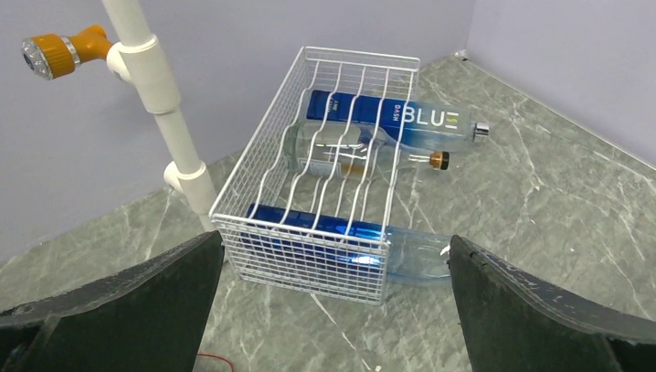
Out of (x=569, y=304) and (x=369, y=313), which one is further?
(x=369, y=313)

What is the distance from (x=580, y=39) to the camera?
70.6cm

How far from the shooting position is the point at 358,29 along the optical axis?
2.410 ft

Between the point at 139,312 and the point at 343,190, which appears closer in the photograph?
the point at 139,312

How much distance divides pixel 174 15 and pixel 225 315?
0.41 meters

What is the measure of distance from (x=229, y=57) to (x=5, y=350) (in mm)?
619

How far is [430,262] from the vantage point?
20.11 inches

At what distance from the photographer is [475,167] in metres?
0.67

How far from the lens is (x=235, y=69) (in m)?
0.64

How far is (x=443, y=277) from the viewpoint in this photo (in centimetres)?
52.0

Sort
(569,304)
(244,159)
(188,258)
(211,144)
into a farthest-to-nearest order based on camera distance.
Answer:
(211,144), (244,159), (188,258), (569,304)

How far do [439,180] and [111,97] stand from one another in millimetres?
509

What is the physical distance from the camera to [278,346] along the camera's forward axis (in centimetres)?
48.6

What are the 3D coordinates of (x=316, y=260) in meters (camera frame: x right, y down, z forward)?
(-0.013, 0.088, 0.463)

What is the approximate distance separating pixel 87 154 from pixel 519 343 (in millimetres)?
637

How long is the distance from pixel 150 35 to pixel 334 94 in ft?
1.25

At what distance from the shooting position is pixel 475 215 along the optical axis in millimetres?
603

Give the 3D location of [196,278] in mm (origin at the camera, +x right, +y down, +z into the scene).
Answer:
(-41, 29, 125)

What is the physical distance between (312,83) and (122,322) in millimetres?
617

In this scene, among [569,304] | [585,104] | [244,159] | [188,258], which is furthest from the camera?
[585,104]

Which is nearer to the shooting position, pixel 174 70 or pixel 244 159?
pixel 244 159

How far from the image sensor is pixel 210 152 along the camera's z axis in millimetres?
700

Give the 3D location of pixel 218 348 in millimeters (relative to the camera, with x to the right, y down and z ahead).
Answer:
(-135, 202, 490)
